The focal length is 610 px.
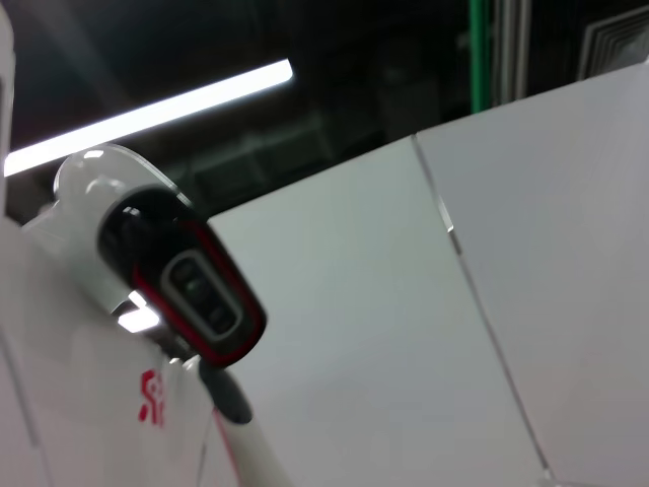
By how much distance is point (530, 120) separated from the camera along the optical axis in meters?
1.020

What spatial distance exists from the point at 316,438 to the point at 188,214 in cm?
63.2

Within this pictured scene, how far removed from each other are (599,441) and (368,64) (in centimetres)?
249.2

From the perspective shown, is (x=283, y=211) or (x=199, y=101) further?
(x=199, y=101)

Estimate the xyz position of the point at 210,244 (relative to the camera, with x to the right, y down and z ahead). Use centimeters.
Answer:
(-6.0, -0.1, 30.7)

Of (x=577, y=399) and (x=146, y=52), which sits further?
(x=146, y=52)

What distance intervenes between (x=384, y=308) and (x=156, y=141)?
2.406 m

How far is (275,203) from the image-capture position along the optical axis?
3.500 ft

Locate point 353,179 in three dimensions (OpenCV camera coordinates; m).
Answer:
(0.038, -0.114, 1.048)

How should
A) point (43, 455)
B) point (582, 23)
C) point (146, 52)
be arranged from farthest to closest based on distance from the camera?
point (582, 23), point (146, 52), point (43, 455)

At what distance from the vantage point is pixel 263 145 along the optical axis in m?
3.216

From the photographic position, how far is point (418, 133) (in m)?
1.057

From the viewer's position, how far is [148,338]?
0.326 meters

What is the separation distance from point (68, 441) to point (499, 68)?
9.897 feet

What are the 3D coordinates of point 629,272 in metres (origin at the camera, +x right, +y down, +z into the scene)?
(0.415, 0.037, 0.864)

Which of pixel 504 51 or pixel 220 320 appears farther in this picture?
pixel 504 51

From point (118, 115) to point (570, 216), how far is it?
2.455 meters

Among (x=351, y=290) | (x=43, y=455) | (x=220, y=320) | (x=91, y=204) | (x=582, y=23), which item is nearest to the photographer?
(x=43, y=455)

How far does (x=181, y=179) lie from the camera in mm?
3269

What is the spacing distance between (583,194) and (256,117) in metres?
2.340

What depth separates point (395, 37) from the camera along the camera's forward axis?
2.920 metres

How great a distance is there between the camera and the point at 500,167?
0.991m

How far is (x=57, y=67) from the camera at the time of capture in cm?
263.3
